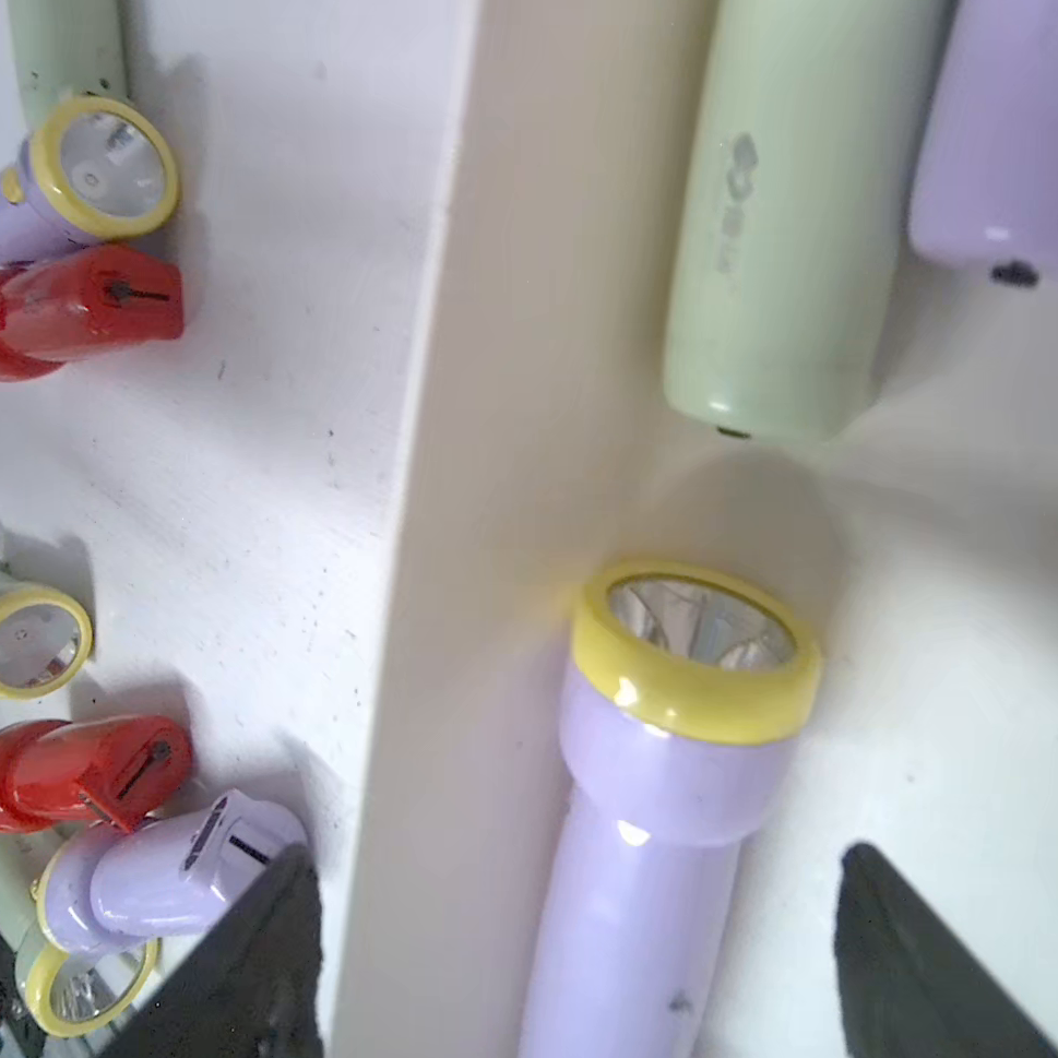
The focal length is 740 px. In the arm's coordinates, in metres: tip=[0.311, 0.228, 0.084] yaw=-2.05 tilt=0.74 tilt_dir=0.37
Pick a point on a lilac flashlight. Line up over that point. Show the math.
Lilac flashlight: at (625, 839)
Going straight down, the gripper lands at: (696, 790)
Offset right in the image ≈ -0.017 m
Offset up in the image ≈ -0.013 m
Image right, in the arm's axes = (cos(yaw), sin(yaw)) = (cos(-2.05), sin(-2.05)) = (-0.461, -0.887)
Image up, in the arm's axes = (-sin(yaw), cos(yaw)) = (0.887, -0.461)
Move = offset right · image right + offset up · image up = -0.017 · (-0.461, -0.887) + (-0.013) · (0.887, -0.461) = (-0.004, 0.021) m
Goal = tip + move = (0.311, 0.228) + (-0.004, 0.021) = (0.307, 0.249) m
Length of the move = √((-0.004)² + 0.021²) = 0.021 m
Already lined up (within 0.02 m)? 0.021 ≥ 0.02, so no
